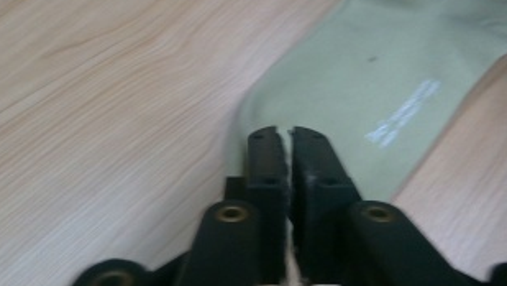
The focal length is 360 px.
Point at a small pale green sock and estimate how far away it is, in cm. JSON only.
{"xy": [373, 81], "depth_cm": 17.5}
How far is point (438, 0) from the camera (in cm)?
19.4
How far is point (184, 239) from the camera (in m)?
0.151
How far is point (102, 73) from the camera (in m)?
0.182
